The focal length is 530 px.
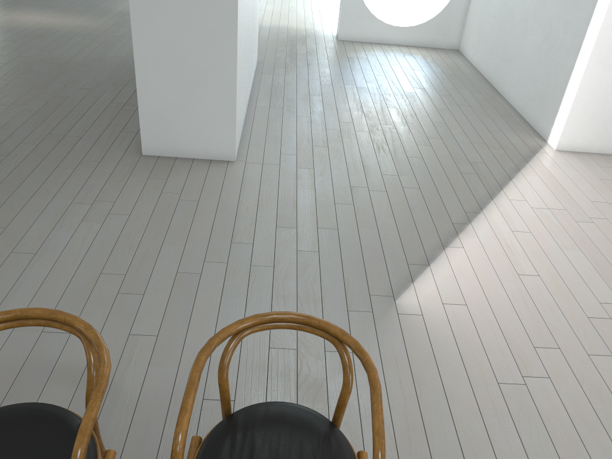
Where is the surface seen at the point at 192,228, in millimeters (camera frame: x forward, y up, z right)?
(3251, -88, -699)

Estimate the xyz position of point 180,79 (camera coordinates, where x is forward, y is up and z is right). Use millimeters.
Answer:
(3713, 938, -882)

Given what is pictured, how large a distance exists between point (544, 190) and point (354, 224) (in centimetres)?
167

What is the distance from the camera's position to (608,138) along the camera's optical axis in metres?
4.72

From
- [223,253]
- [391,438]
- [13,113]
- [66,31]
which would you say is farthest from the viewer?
[66,31]

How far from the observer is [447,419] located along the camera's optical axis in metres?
2.22

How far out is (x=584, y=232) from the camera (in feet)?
11.8

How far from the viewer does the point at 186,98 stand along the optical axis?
379 centimetres

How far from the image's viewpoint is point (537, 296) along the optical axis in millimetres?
2967

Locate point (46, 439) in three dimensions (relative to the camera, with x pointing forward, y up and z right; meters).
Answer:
(1.46, -0.62, -0.72)

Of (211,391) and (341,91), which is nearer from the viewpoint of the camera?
(211,391)

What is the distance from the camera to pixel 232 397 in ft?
7.28

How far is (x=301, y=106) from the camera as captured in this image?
5.16 meters

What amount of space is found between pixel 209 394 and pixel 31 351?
827 millimetres

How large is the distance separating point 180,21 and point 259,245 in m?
1.61

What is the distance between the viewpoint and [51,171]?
3.69 metres

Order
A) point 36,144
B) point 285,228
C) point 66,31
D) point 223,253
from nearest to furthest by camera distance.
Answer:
1. point 223,253
2. point 285,228
3. point 36,144
4. point 66,31

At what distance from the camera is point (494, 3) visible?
21.0 feet

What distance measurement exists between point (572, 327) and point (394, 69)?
442 cm

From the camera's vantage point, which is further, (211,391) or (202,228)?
(202,228)

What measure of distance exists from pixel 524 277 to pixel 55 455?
2595mm

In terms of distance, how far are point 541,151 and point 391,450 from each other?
3.51 metres

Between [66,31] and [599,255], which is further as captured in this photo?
[66,31]
